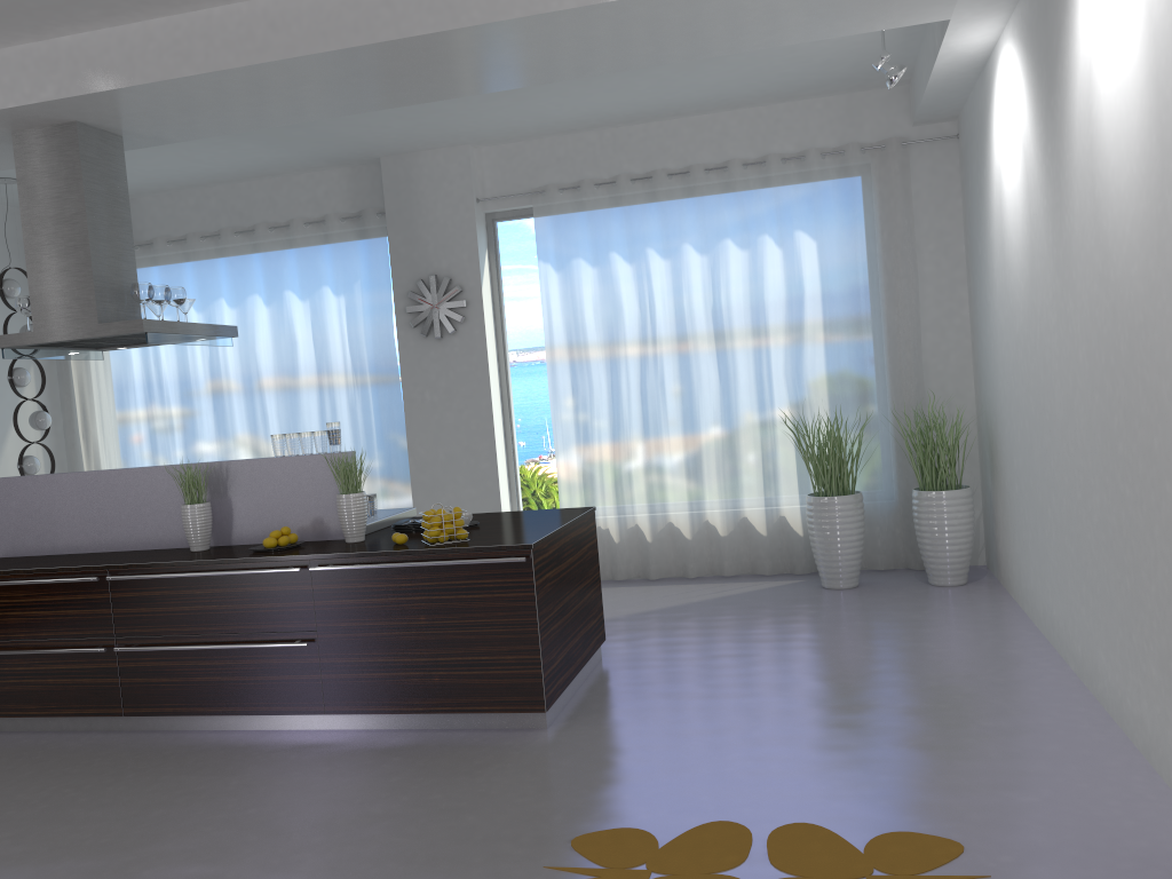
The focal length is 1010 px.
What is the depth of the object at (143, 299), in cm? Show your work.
Edge pixels: (142, 283), (144, 319)
True span ≈ 20.0 cm
Apparent span = √((144 − 142)² + (319 − 283)²) = 36 px
Depth = focal length × true span ÷ apparent span = 1010 × 20.0 ÷ 36 = 561.1 cm
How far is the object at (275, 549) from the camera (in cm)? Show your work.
Edge pixels: (249, 549), (301, 548)
True span ≈ 26.1 cm
Apparent span = √((301 − 249)² + (549 − 548)²) = 52 px
Depth = focal length × true span ÷ apparent span = 1010 × 26.1 ÷ 52 = 506.9 cm
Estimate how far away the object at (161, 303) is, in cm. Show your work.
Edge pixels: (170, 287), (157, 320)
True span ≈ 20.3 cm
Apparent span = √((170 − 157)² + (320 − 287)²) = 35 px
Depth = focal length × true span ÷ apparent span = 1010 × 20.3 ÷ 35 = 585.8 cm
